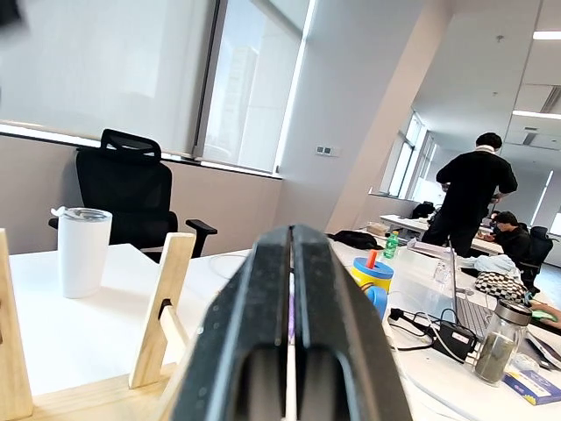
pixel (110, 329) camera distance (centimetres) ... 48.1
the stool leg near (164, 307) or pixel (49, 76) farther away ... pixel (49, 76)
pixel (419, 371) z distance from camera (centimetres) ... 57.2
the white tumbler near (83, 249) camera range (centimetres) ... 51.3
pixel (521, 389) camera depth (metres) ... 0.560
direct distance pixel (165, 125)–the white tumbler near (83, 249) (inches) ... 59.4
